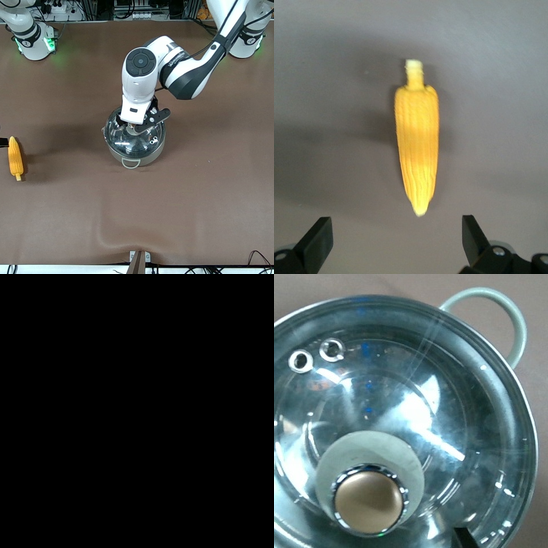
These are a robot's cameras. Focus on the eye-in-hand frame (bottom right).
At what distance from the camera does the knob at pixel 371,499 appear? Reply in plain English.
Answer: Looks like 175 mm.
The knob at pixel 371,499: how wide? Reply in plain English.
Answer: I'd say 37 mm.
